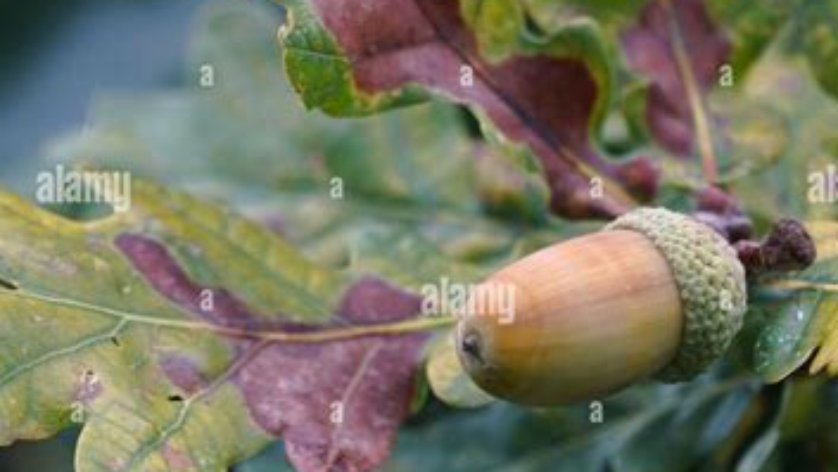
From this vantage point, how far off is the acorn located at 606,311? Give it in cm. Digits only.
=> 24.4
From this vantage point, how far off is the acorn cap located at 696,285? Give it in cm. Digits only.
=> 24.8
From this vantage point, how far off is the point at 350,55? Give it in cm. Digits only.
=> 26.0
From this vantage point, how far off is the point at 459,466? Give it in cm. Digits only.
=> 32.8
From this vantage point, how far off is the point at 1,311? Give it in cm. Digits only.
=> 25.3
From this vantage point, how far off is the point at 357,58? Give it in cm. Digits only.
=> 26.1
